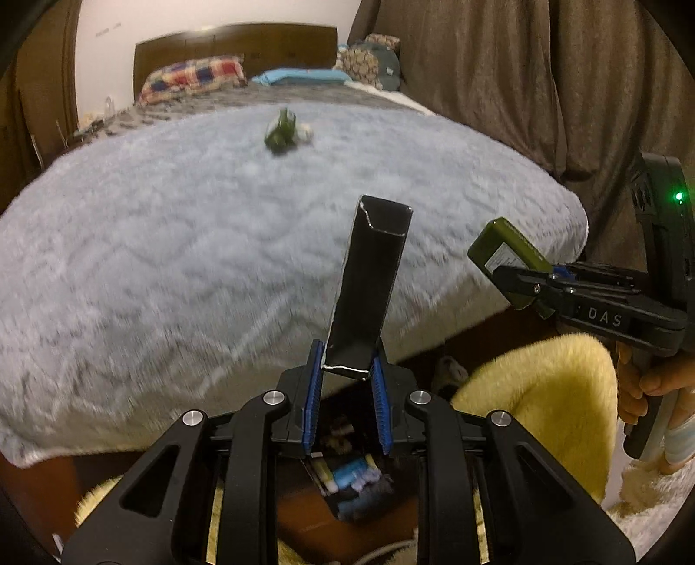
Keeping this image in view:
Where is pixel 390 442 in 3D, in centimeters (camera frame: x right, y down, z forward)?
(1.2, 4.6, 6.5)

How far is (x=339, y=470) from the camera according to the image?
1.528 ft

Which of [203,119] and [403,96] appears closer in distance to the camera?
[203,119]

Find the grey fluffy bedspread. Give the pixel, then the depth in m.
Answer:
[173,269], 0.183 m

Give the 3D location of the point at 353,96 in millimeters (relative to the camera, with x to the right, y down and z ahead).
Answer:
(23, -865, 1051)

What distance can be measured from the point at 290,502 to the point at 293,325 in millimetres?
495

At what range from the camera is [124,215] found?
21.1cm

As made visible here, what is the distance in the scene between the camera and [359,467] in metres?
0.47

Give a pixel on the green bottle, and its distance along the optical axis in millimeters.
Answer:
[508,256], 166 millimeters

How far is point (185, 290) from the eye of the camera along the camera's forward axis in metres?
0.18

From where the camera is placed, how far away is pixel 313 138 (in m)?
0.42

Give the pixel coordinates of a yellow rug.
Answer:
[543, 400]

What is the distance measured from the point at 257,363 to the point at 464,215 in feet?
0.91

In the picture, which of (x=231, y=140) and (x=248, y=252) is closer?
(x=248, y=252)

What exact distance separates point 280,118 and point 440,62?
1161 millimetres

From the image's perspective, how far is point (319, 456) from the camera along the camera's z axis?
48.4 centimetres

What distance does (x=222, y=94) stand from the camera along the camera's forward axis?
0.98m

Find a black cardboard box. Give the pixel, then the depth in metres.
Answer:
(369, 287), 0.098 metres

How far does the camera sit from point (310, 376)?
9.0 cm

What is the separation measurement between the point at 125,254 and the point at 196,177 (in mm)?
153

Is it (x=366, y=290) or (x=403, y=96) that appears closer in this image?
(x=366, y=290)
